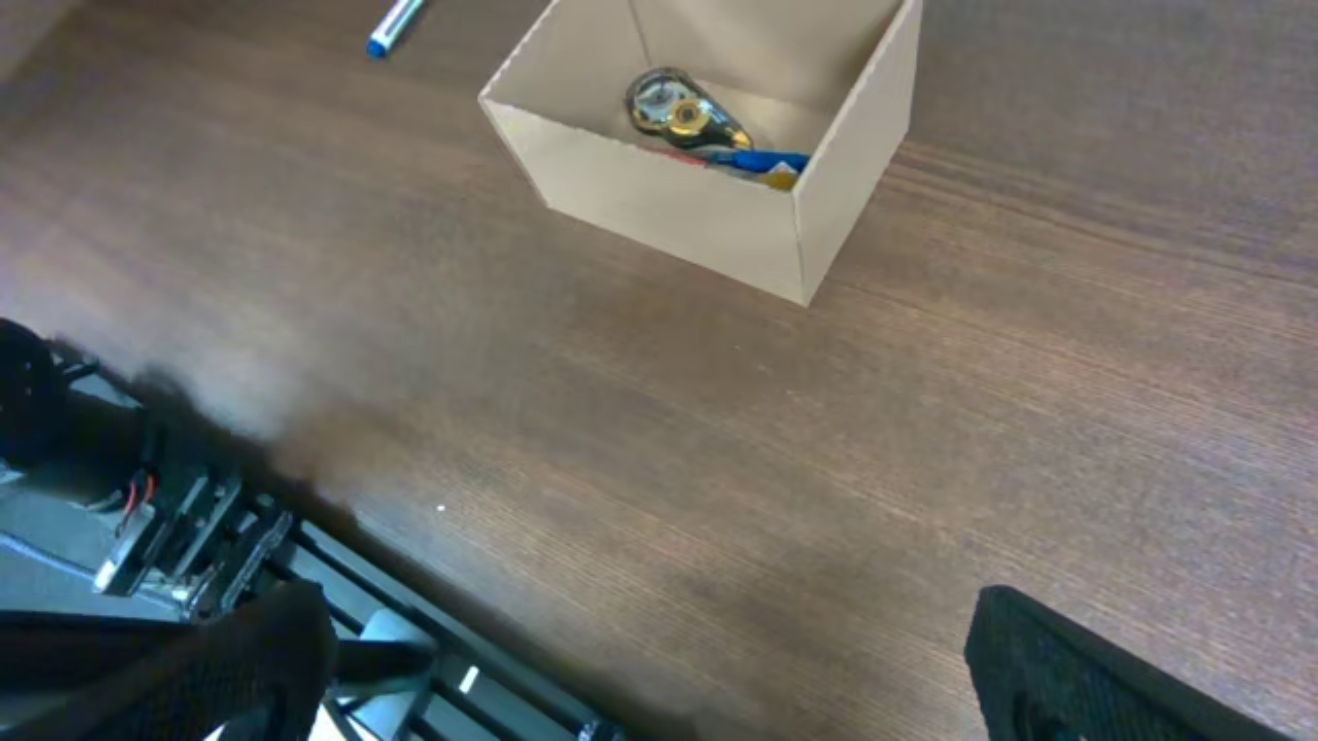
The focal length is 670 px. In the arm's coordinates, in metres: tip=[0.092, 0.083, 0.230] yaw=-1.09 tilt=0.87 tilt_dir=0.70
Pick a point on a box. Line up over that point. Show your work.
Box: at (701, 145)
Going straight down, the gripper lands at: (784, 646)
Gap right in the image ≈ -0.032 m
Gap up in the image ≈ 0.301 m
Image right, in the arm's axes = (cos(yaw), sin(yaw)) = (cos(-1.09), sin(-1.09)) = (0.462, -0.887)
Image up, in the arm's axes = (-sin(yaw), cos(yaw)) = (0.887, 0.462)
Move = gap right × image right + gap up × image up = -0.032 × (0.462, -0.887) + 0.301 × (0.887, 0.462) = (0.252, 0.167) m
Target = tip + move = (0.092, 0.083) + (0.252, 0.167) = (0.344, 0.250) m
Length of the move = √(0.252² + 0.167²) = 0.302 m
Lined up to begin with (within 0.02 m)? 0.302 ≥ 0.02, so no
